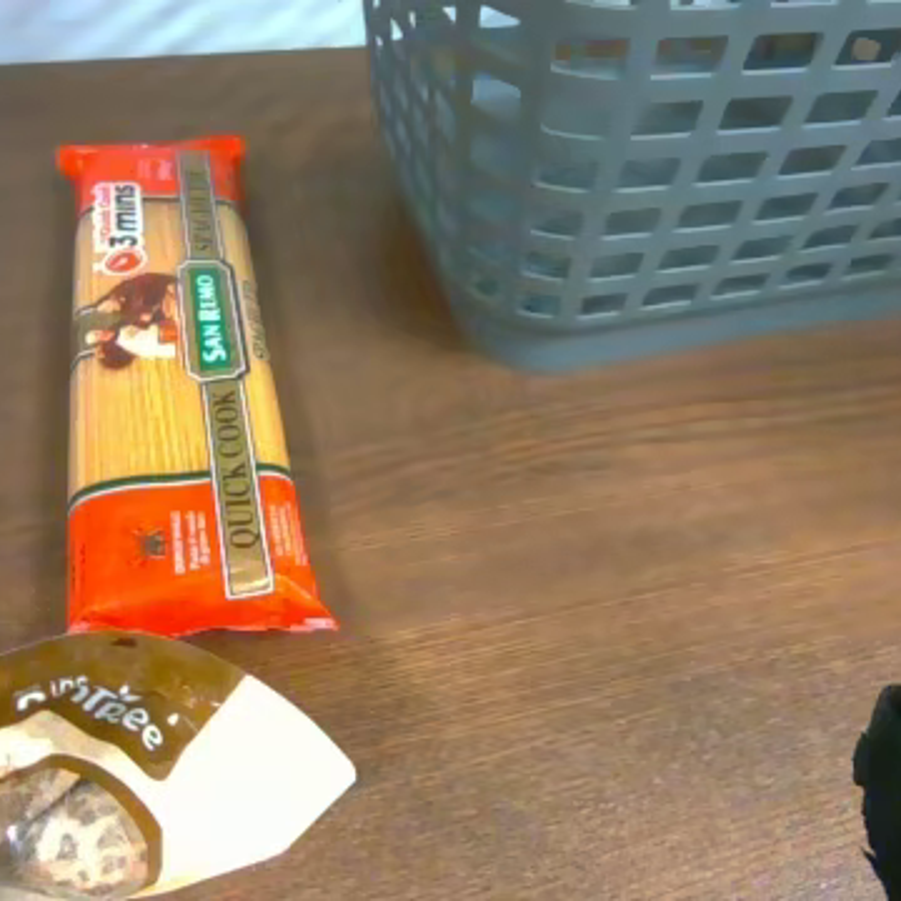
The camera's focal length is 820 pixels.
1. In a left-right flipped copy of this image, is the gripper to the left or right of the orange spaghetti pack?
left
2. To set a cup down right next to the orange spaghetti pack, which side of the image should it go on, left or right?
left
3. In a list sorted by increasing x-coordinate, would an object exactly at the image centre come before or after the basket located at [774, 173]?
before
